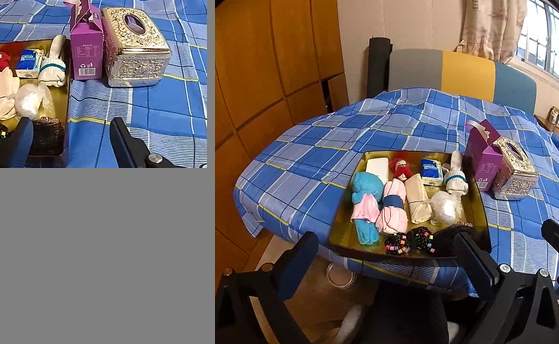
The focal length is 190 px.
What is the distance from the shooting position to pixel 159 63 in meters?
0.357

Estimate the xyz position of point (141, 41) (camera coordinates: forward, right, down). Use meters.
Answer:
(0.341, 0.072, -0.077)

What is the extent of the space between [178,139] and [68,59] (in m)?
0.272

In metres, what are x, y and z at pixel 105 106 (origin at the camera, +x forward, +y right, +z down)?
(0.360, 0.004, 0.043)

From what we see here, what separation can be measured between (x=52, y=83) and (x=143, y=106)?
0.185 meters

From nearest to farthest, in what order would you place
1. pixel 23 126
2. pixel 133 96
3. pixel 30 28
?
pixel 23 126 < pixel 133 96 < pixel 30 28

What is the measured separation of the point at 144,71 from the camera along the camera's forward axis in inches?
14.39

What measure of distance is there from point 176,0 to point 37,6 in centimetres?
56.6

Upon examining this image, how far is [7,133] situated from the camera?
277 millimetres

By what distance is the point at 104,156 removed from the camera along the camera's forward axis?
11.58 inches

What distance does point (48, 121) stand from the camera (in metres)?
0.302

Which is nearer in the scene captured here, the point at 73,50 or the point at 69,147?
the point at 69,147

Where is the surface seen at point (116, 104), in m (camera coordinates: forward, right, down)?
(0.364, 0.026, 0.040)

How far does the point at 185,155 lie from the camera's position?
301 mm

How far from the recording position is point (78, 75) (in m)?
0.394

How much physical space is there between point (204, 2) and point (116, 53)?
1.942 ft

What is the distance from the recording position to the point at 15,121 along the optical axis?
31.9cm

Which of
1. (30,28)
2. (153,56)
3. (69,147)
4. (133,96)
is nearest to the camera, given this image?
(69,147)

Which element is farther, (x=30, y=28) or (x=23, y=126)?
(x=30, y=28)

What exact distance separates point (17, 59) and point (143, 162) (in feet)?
1.410

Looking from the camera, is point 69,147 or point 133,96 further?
point 133,96

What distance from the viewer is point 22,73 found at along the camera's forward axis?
382mm

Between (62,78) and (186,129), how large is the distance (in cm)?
26.3
